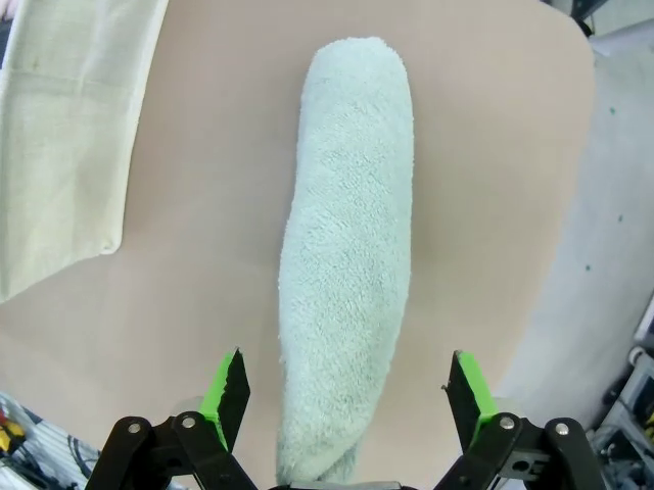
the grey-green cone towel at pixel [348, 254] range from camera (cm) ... 14.1
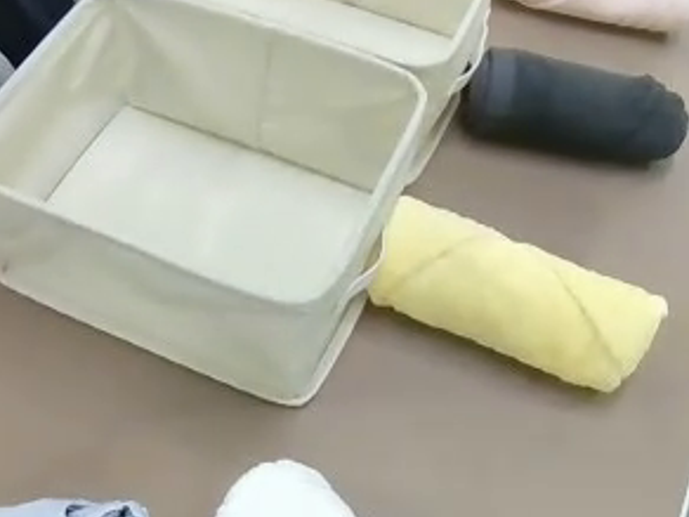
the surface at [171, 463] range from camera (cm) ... 57.3
